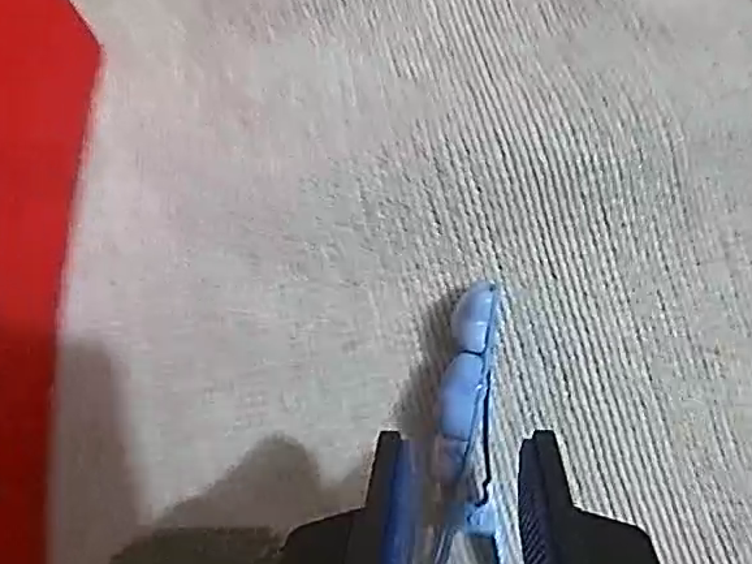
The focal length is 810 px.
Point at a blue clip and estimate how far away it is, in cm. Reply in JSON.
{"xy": [475, 322], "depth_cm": 15.4}
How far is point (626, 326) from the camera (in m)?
0.158
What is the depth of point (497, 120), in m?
0.171
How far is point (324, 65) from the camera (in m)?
0.180
